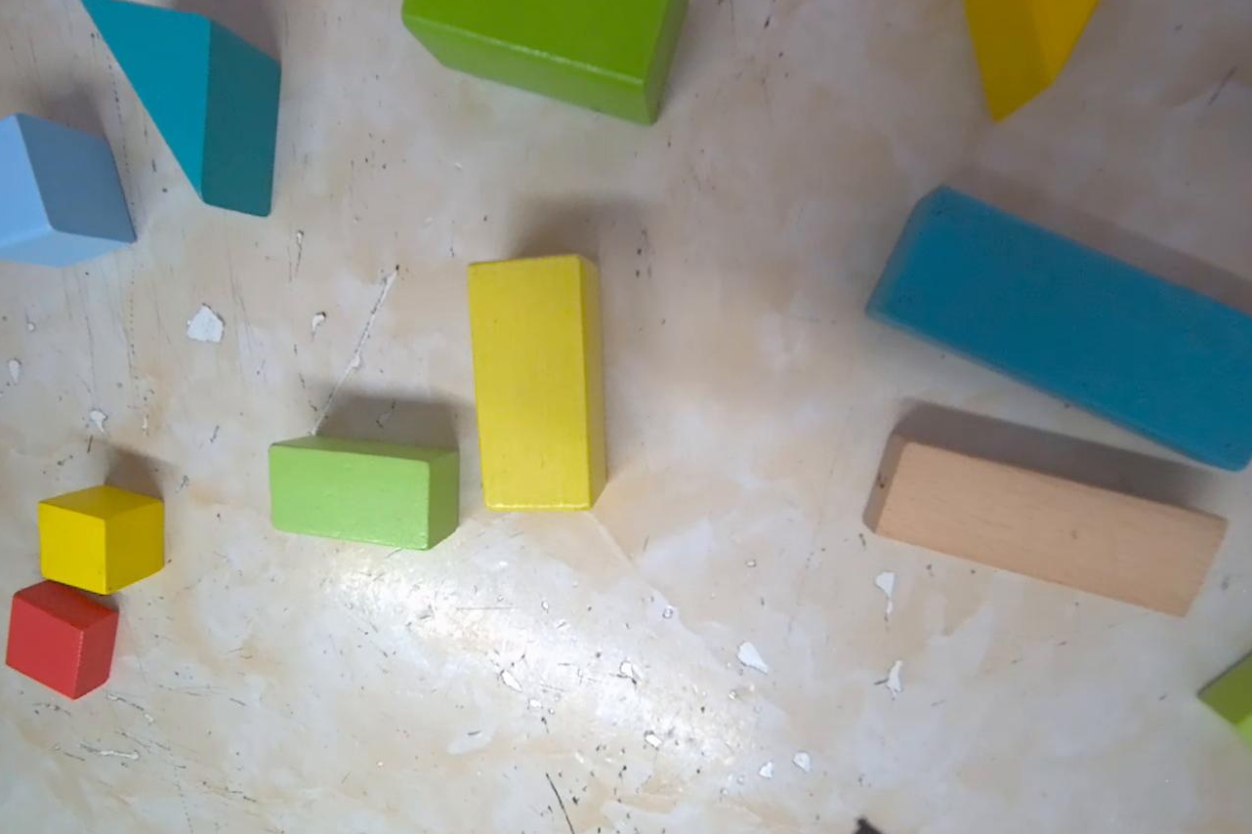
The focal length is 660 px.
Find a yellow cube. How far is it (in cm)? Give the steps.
Pixel: (531, 299)
Edges: (475, 388), (601, 381)
Apparent size = sqrt((601 - 475)^2 + (388 - 381)^2) = 126 px
Physical size: about 3.2 cm
Distance = focal length * physical size / apparent size = 660 * 3.2 / 126 = 16.8 cm
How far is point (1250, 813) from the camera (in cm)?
18.3
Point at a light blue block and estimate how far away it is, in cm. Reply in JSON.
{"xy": [36, 189], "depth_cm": 18.2}
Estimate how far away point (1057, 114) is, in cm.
15.7
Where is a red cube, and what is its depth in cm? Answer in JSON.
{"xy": [62, 629], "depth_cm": 23.3}
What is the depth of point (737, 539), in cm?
19.4
